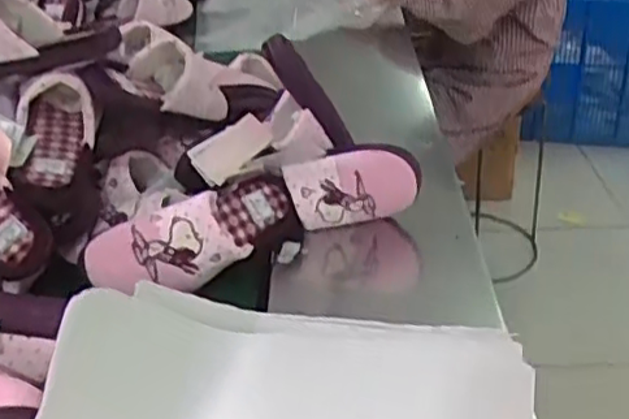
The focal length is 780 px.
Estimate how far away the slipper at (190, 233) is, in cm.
82.9
